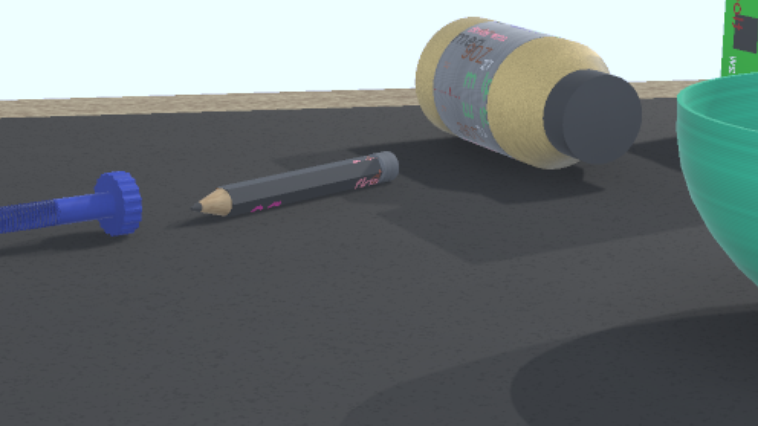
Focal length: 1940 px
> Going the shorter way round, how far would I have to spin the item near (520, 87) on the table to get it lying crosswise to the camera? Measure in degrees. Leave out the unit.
65
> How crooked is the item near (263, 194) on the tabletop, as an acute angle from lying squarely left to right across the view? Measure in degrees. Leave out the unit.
49
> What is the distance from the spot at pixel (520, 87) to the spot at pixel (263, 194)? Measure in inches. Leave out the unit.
4
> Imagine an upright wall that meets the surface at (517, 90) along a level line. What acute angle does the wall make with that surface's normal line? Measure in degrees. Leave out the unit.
72
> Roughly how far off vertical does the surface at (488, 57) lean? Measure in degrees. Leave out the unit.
41
